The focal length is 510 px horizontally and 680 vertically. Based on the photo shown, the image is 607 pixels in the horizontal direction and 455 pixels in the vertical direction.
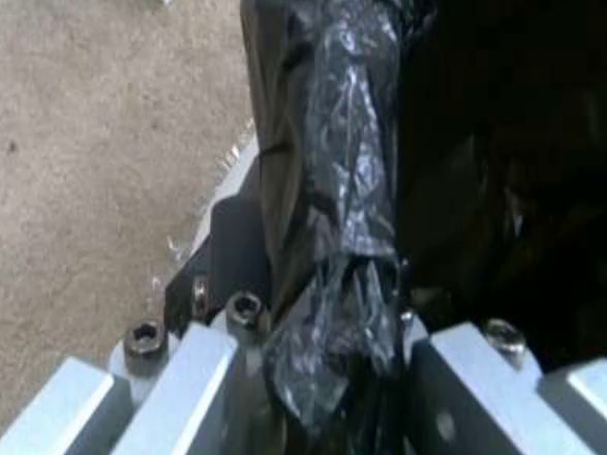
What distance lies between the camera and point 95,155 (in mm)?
368

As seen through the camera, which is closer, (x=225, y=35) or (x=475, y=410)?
(x=475, y=410)

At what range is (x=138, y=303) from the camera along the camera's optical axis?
35.6 centimetres

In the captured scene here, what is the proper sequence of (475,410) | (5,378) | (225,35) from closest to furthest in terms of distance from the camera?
1. (475,410)
2. (5,378)
3. (225,35)

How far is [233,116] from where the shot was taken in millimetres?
422

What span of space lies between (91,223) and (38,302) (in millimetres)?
55

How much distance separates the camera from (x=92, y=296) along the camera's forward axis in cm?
34.5

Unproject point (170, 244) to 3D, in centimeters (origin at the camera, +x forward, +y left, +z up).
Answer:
(37.6, 10.1, -1.0)

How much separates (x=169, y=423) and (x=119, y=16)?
389 mm

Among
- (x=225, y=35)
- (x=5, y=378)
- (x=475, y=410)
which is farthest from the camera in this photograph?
(x=225, y=35)

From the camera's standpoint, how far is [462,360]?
8.5cm

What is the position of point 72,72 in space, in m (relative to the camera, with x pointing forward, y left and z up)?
(0.376, 0.182, 0.092)

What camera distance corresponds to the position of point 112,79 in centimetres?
38.8

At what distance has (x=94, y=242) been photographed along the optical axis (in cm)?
35.4

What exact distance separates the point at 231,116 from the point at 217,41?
5.5 cm

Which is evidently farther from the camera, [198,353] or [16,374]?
[16,374]

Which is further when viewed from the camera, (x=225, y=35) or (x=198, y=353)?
(x=225, y=35)

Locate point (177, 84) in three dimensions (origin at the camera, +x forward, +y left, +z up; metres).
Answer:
(0.409, 0.105, 0.090)

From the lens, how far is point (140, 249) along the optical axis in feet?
1.199

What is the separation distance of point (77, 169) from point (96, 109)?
4.1 cm

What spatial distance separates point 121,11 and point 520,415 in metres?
0.408

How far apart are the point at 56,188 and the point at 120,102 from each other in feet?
0.239

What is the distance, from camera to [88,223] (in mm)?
355
